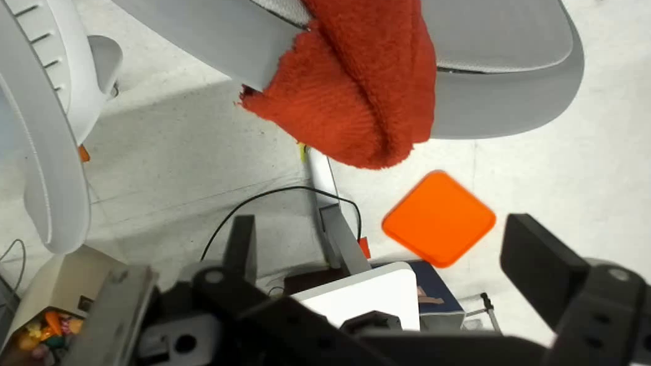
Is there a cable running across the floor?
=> Yes, a thin black cable curves across the pale floor.
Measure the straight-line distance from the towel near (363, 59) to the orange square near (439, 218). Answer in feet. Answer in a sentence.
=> The real-world distance between the towel near (363, 59) and the orange square near (439, 218) is approximately 4.8 feet.
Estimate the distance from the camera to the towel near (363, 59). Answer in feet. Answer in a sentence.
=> The distance from the camera to the towel near (363, 59) comes out to 0.9 feet.
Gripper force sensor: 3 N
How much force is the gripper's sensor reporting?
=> 3 N.
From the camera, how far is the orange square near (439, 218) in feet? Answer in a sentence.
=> The distance between the lens and the orange square near (439, 218) is 5.4 feet.
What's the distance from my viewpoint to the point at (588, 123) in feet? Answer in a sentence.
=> The depth of the point at (588, 123) is 5.4 feet.
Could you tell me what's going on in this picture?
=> A gripper's camera looks down at a pale floor with a red towel draped over a grey chair-like seat, an orange square with rounded corners, a black cable and a box of colourful small items.
